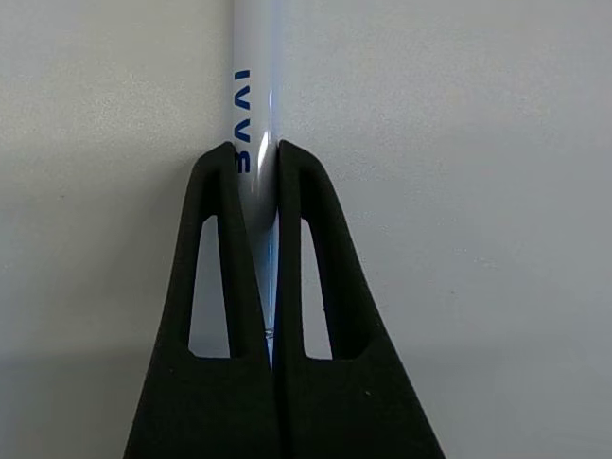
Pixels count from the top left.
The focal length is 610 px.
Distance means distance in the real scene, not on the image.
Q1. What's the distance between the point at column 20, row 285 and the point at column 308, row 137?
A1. approx. 2.8 inches

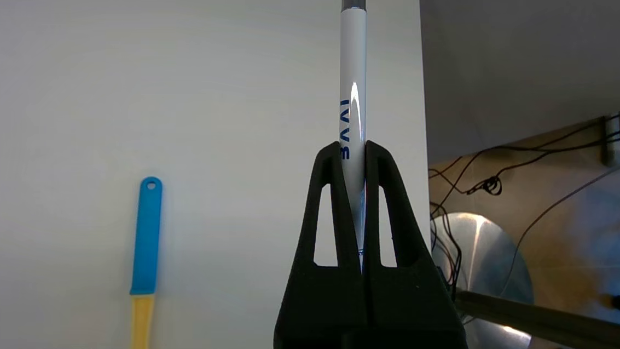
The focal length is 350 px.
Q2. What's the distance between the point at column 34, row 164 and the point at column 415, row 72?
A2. approx. 14.9 inches

